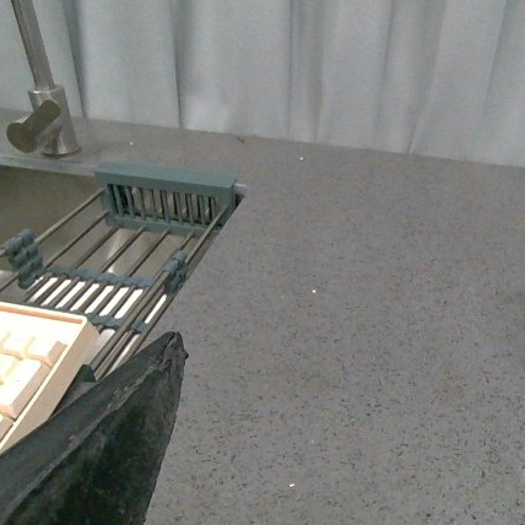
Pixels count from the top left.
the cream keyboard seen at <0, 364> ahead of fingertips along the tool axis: 16 cm
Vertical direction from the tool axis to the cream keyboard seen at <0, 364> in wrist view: down
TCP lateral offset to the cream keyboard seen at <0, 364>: 23 cm left
